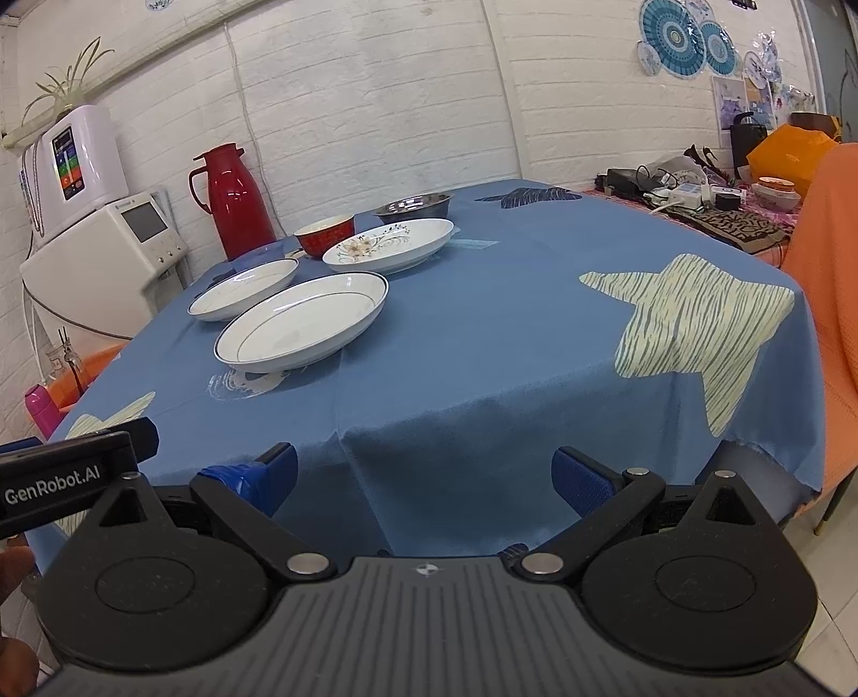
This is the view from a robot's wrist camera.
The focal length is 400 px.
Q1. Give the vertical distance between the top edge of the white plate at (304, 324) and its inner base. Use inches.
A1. 1

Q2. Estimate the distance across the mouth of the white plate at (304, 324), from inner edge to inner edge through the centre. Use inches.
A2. 7

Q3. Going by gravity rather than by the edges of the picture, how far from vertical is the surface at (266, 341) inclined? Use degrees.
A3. 81

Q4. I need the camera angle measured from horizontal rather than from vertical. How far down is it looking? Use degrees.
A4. 30

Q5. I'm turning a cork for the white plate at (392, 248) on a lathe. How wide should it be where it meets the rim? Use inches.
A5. 7

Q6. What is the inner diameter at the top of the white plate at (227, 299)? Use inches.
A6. 6

